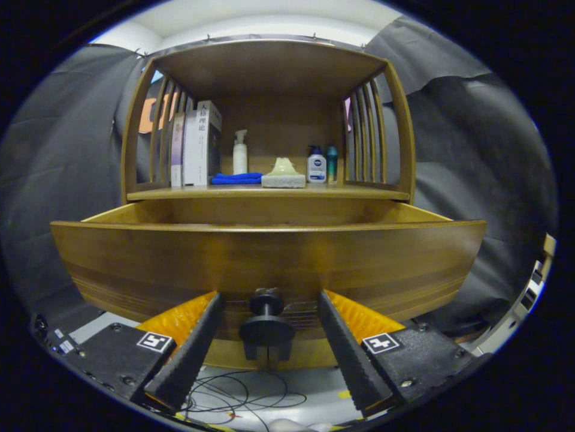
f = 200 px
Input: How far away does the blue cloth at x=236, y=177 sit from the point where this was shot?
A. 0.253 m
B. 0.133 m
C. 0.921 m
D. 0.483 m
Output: D
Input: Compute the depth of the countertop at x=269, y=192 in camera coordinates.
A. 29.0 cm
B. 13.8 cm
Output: A
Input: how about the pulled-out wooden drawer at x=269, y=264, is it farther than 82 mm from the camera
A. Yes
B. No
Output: A
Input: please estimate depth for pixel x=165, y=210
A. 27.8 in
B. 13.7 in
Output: B
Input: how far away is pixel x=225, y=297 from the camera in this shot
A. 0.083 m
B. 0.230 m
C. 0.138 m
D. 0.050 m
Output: C
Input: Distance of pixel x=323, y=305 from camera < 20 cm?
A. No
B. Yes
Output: B
